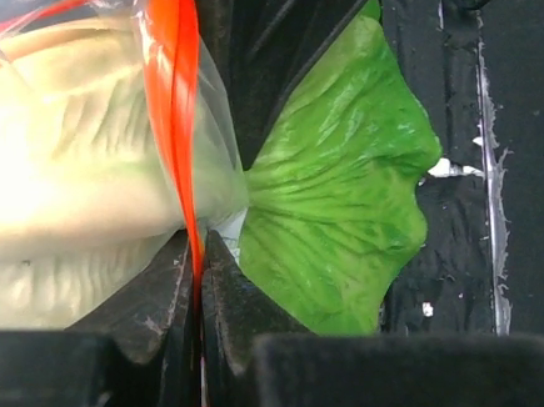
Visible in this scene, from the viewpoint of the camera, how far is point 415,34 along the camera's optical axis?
370 mm

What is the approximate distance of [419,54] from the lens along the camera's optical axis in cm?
36.8

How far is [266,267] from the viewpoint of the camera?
0.17 m

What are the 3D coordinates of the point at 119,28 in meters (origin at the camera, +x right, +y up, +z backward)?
(-0.036, 0.042, -0.123)

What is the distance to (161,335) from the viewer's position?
2.90 inches

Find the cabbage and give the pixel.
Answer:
(21, 177)

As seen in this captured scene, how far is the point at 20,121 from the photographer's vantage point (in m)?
0.12

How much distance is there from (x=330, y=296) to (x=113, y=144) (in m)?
0.09

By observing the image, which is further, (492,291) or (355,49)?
(492,291)

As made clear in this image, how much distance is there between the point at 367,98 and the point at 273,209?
0.05m

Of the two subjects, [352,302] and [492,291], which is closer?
[352,302]

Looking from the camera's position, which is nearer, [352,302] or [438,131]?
[352,302]

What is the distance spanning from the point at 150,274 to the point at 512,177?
0.30m

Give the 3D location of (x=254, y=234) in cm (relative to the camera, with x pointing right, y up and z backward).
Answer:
(-0.6, -0.9, -16.8)

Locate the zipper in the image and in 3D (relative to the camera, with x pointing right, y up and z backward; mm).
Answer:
(171, 55), at (-22, 32, -115)

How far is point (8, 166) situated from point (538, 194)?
0.33m

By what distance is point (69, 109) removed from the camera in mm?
119

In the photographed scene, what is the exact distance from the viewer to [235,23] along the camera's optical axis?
13.5cm

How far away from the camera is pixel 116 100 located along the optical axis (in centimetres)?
12.2
